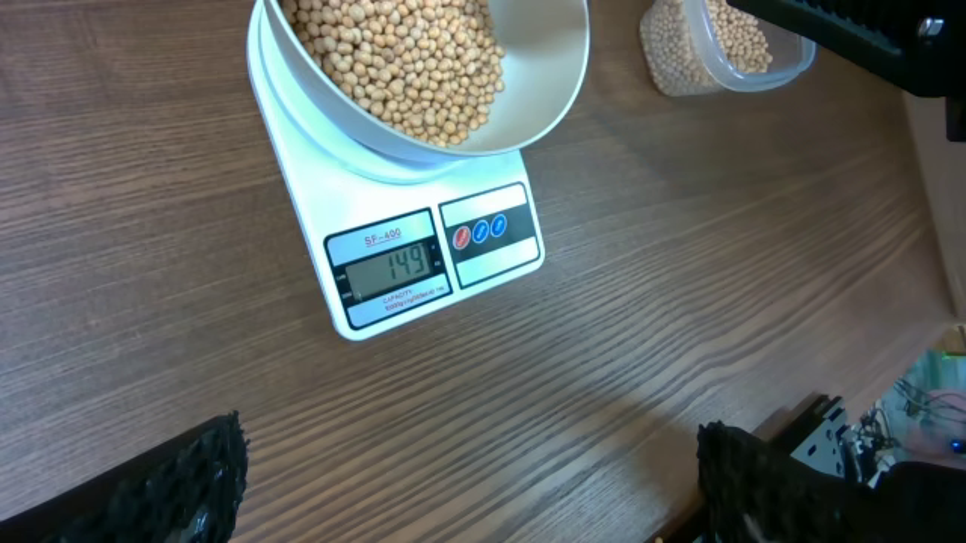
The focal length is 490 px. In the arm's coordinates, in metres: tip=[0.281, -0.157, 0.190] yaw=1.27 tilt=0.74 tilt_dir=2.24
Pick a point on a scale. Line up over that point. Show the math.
Scale: pixel (420, 231)
Where the gripper would land: (313, 373)
Gap right in the picture ≈ 0.053 m
Gap up in the picture ≈ 0.085 m
Picture right, in the arm's axes = (cos(yaw), sin(yaw)) = (cos(1.27), sin(1.27)) = (0.296, 0.955)
Picture up, in the arm's axes = (-sin(yaw), cos(yaw)) = (-0.955, 0.296)
Move = gap right × picture right + gap up × picture up = 0.053 × (0.296, 0.955) + 0.085 × (-0.955, 0.296) = (-0.065, 0.076) m
New position = tip + move = (0.281, -0.157) + (-0.065, 0.076) = (0.216, -0.081) m
Length of the move = √((-0.065)² + 0.076²) = 0.100 m
Lined up before the move (within 0.02 m)? 0.100 ≥ 0.02, so no
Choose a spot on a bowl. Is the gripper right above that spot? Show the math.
Bowl: pixel (541, 27)
Where the gripper would land: (313, 373)
Gap right in the picture ≈ 0.104 m
Gap up in the picture ≈ 0.201 m
Picture right, in the arm's axes = (cos(yaw), sin(yaw)) = (cos(1.27), sin(1.27)) = (0.296, 0.955)
Picture up, in the arm's axes = (-sin(yaw), cos(yaw)) = (-0.955, 0.296)
Move = gap right × picture right + gap up × picture up = 0.104 × (0.296, 0.955) + 0.201 × (-0.955, 0.296) = (-0.161, 0.159) m
New position = tip + move = (0.281, -0.157) + (-0.161, 0.159) = (0.120, 0.002) m
Length of the move = √((-0.161)² + 0.159²) = 0.226 m
Lined up (within 0.02 m)? 0.226 ≥ 0.02, so no
